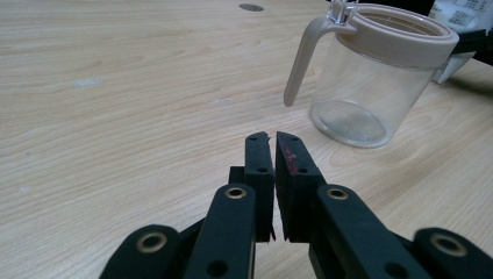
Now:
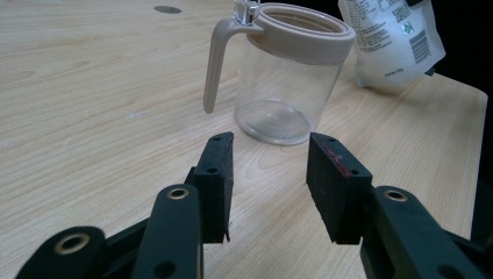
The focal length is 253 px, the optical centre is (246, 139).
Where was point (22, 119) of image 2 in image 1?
[134, 94]
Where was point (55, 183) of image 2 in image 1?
[156, 148]
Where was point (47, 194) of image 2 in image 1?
[150, 157]
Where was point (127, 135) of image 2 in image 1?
[212, 117]
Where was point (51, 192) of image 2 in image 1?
[153, 155]
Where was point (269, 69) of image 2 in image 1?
[355, 69]
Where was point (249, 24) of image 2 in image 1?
[342, 24]
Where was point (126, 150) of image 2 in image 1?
[211, 130]
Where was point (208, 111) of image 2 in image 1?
[288, 104]
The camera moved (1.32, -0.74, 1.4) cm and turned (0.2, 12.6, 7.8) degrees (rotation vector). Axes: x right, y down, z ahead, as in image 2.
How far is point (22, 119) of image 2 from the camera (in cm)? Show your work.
Same point in image 1: (134, 94)
Lens distortion: small
Corrected for the turn = (134, 94) rotated by (-0.2, -12.6, -7.8) degrees = (53, 111)
Disparity in x = 53 - 22 = 31 px
Pixels from centre = 53 - 246 = -193 px
Depth = (focal length * move right - pixels from centre * move ahead) / disparity = (253 * 1.32 - (-193) * 1.4) / 31 = (333.96 - (-270.2)) / 31 = 604.16 / 31 = 19.5 cm
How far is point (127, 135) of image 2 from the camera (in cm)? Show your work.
Same point in image 1: (212, 117)
Lens distortion: small
Corrected for the turn = (212, 117) rotated by (-0.2, -12.6, -7.8) degrees = (150, 126)
Disparity in x = 150 - 127 = 23 px
Pixels from centre = 150 - 246 = -96 px
Depth = (focal length * move right - pixels from centre * move ahead) / disparity = (253 * 1.32 - (-96) * 1.4) / 23 = (333.96 - (-134.4)) / 23 = 468.36 / 23 = 20.4 cm
